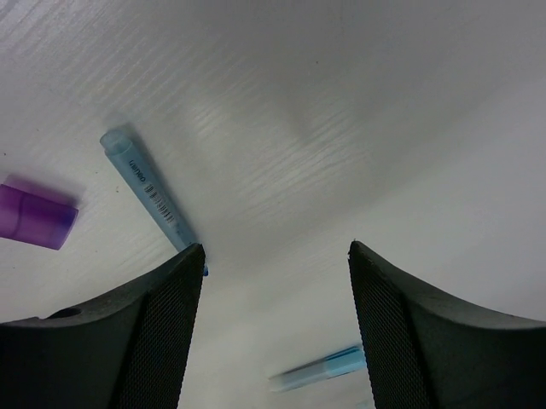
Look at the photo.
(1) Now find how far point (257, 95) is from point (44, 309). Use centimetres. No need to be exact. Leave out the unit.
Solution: 20
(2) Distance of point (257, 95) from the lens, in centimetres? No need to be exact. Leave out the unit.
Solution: 13
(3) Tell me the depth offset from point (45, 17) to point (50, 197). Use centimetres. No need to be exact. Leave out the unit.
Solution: 5
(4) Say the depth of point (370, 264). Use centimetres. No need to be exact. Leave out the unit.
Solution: 12
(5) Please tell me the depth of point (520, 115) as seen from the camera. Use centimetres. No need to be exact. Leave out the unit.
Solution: 17
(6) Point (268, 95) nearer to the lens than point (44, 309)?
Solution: yes
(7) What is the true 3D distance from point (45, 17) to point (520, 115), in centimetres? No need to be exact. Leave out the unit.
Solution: 21
